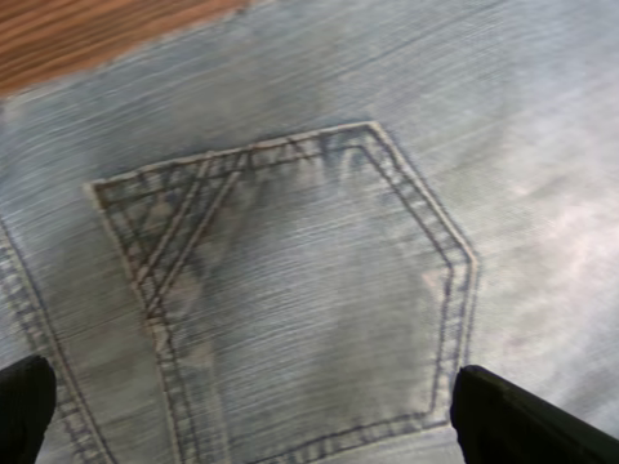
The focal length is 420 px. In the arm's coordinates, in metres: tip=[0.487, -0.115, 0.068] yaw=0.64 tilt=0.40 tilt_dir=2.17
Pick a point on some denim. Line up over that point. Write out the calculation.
Denim: pixel (308, 210)
Spot straight below the gripper: (251, 307)
Error right in the picture ≈ 0.023 m
Error up in the picture ≈ 0.039 m
Picture right, in the arm's axes = (cos(yaw), sin(yaw)) = (cos(0.64), sin(0.64)) = (0.802, 0.597)
Picture up, in the arm's axes = (-sin(yaw), cos(yaw)) = (-0.597, 0.802)
Move = error right · picture right + error up · picture up = 0.023 · (0.802, 0.597) + 0.039 · (-0.597, 0.802) = (-0.005, 0.045) m
Target = tip + move = (0.487, -0.115) + (-0.005, 0.045) = (0.482, -0.070) m
Length of the move = √((-0.005)² + 0.045²) = 0.045 m
Lined up already (within 0.02 m)? 0.045 ≥ 0.02, so no
